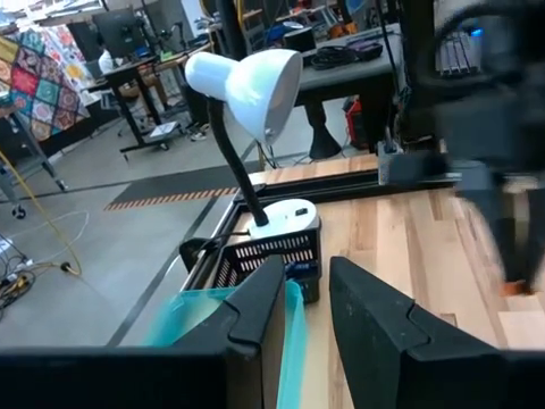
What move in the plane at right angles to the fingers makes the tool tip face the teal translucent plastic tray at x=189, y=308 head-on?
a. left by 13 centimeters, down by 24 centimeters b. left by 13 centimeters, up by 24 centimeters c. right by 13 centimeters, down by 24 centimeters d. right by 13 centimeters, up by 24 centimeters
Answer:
a.
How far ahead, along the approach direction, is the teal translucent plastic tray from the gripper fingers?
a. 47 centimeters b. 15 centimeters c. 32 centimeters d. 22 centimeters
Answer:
c.
